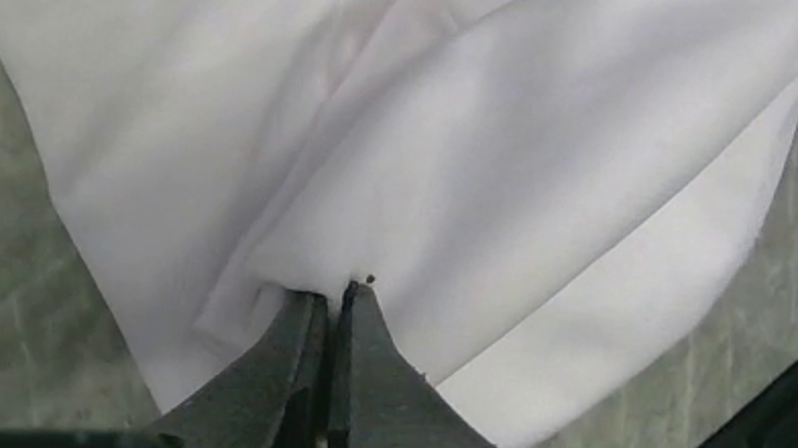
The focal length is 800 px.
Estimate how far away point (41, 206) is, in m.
0.21
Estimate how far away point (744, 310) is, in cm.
41.5
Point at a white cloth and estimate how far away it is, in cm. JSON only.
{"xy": [589, 147], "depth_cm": 17.7}
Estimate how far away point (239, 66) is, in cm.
24.1
